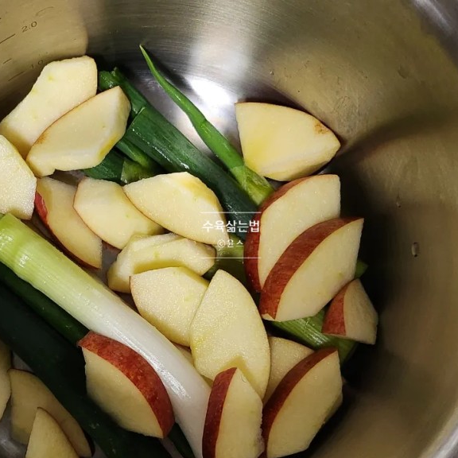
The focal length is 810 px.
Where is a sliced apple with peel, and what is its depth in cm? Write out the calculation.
Pixel: (230, 332)
Opposite edges: (212, 278), (260, 397)
Size in pixels = √((260 - 212)² + (397 - 278)²) = 128 px
True size ≈ 6.1 cm
Distance from the camera = focal length × true size / size in pixels = 810 × 6.1 / 128 = 38.6 cm
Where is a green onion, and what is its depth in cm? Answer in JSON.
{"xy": [111, 326], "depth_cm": 38.8}
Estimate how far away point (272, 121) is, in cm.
41.5
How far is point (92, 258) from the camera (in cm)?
41.6
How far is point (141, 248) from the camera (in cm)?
40.4
